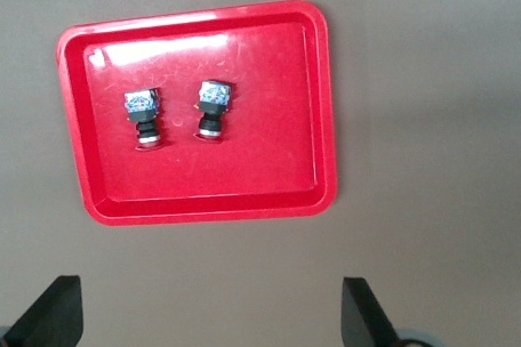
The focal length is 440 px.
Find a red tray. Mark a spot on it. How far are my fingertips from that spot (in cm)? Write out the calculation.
Where the fingertips would meet: at (212, 304), depth ≈ 16.4 cm
Red tray: at (271, 169), depth ≈ 58.3 cm
Ahead = object depth − fingertip depth = 58.3 − 16.4 = 41.9 cm
Right of the fingertips ≈ 5.1 cm
Down from the fingertips ≈ -2.0 cm
Total distance = √(ahead² + right² + down²) = √(41.9² + 5.1² + (-2.0)²) = 42.3 cm
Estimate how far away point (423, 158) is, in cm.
56.1
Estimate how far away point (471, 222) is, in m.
0.57
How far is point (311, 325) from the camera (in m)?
0.63
